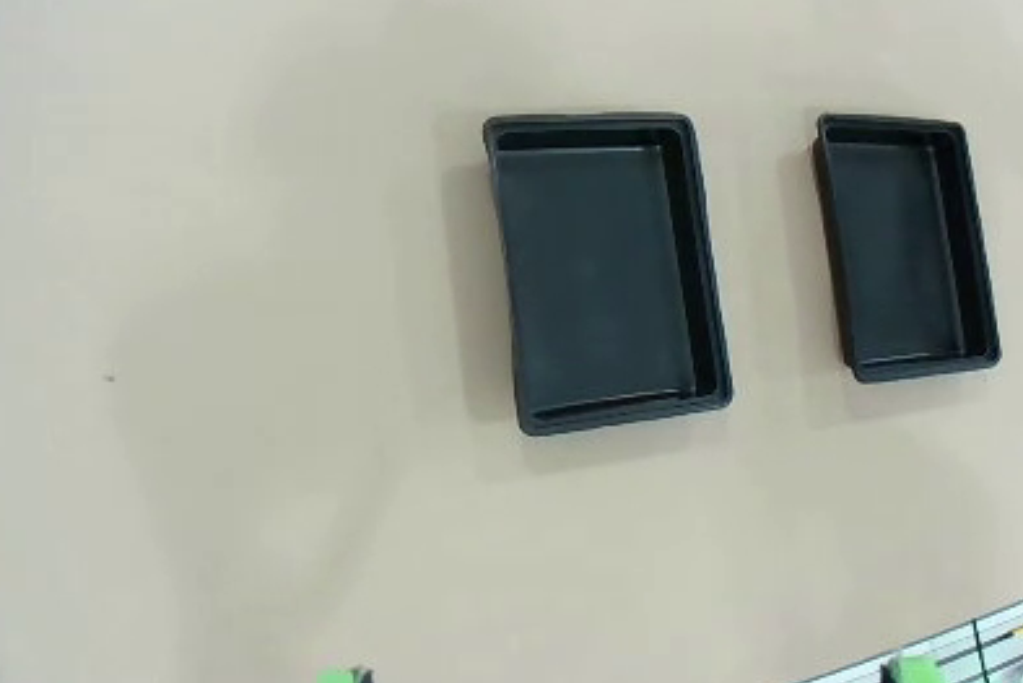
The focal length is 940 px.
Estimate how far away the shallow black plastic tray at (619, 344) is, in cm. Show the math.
Actual size ≈ 18.9 cm
Edge pixels: (591, 117), (626, 422)
Apparent size = √((626 - 591)² + (422 - 117)²) = 307 px
Distance from the camera = focal length · actual size / apparent size = 940 · 18.9 / 307 = 57.9 cm
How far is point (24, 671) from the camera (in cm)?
44.7
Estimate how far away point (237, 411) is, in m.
0.50
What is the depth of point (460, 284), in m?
0.55
